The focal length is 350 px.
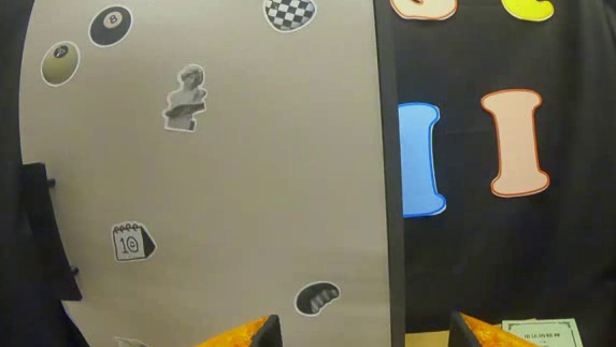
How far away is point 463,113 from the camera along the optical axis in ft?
2.76

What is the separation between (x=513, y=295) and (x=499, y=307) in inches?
2.41

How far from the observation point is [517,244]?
0.81 m

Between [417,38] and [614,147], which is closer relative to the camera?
[614,147]

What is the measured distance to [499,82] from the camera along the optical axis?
803 millimetres

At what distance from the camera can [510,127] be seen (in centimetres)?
79.7

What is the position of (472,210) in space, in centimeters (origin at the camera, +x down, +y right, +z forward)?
(11.3, 44.3, 84.5)

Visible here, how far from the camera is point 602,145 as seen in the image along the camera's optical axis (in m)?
0.61

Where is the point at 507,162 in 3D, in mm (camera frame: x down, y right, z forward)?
(-35, 535, 808)

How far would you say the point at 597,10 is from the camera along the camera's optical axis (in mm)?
559

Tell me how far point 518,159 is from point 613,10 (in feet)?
1.83

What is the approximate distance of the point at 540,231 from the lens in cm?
79.0

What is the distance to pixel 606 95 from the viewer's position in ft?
1.91

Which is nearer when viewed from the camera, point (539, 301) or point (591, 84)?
point (591, 84)

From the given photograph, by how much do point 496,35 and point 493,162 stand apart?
41.8 cm

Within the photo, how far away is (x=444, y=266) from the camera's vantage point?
34.16 inches

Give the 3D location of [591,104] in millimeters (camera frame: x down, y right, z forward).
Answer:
(-207, 709, 633)

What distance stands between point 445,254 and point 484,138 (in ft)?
1.25

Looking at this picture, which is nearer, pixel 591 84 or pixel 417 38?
pixel 591 84

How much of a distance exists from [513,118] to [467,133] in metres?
0.14

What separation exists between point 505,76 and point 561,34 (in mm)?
240
